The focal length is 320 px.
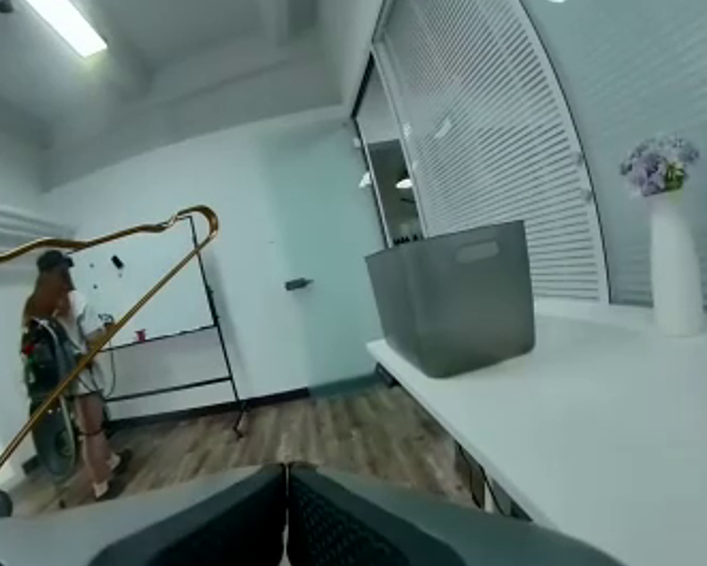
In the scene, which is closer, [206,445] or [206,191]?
[206,445]

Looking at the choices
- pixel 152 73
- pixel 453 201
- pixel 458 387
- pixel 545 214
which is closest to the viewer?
pixel 458 387

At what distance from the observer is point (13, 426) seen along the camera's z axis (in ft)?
5.278

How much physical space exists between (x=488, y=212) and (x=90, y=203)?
11.040ft

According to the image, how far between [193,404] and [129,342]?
82.9 cm

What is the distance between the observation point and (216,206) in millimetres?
2668

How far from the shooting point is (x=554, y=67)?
759mm

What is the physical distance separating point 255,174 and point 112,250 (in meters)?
1.426

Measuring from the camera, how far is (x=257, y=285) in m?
2.702

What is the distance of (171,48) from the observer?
2.483 m

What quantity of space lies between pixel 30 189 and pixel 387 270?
3.815 meters

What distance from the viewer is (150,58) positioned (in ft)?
8.152

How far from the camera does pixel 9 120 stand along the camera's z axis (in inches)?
76.71

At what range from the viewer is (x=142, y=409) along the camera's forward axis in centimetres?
254.6

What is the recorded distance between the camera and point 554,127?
0.843 meters

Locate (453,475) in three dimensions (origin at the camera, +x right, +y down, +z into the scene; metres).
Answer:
(0.505, 0.903, 1.408)

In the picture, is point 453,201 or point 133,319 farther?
point 133,319

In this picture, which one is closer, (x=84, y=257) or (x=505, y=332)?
(x=505, y=332)

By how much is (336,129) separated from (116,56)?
7.030 ft

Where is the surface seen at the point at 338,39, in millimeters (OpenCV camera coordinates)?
(-55, -2045, 2390)

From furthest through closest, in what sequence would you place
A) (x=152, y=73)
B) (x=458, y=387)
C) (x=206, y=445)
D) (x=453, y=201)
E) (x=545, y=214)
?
(x=152, y=73), (x=206, y=445), (x=453, y=201), (x=545, y=214), (x=458, y=387)

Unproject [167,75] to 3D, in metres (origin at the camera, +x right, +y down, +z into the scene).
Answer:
(-1.809, -2.173, 2.657)

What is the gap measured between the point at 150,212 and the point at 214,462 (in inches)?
88.21
